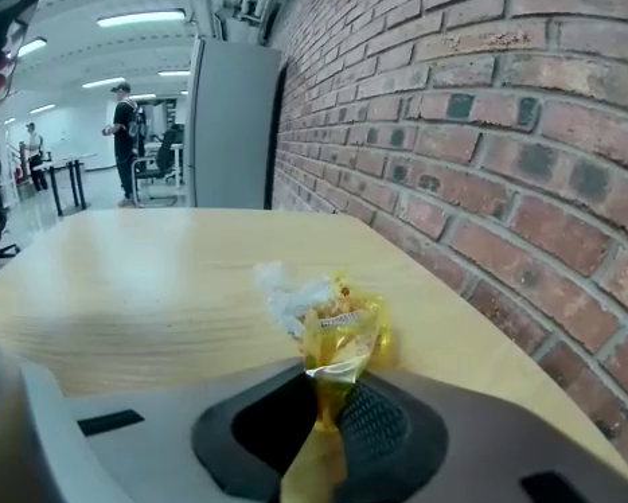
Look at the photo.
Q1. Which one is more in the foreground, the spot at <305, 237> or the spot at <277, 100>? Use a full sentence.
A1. Looking at the spot at <305, 237> and the spot at <277, 100>, the camera sits closer to the spot at <305, 237>.

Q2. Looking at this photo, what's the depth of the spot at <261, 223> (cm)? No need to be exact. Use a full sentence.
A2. The spot at <261, 223> is at a depth of 35 cm.

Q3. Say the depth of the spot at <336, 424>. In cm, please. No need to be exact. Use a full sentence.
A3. The estimated depth of the spot at <336, 424> from the camera is 9 cm.

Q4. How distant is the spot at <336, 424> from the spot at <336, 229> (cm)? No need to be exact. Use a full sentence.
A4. Taking depth into account, the spot at <336, 229> and the spot at <336, 424> are 32 cm apart.

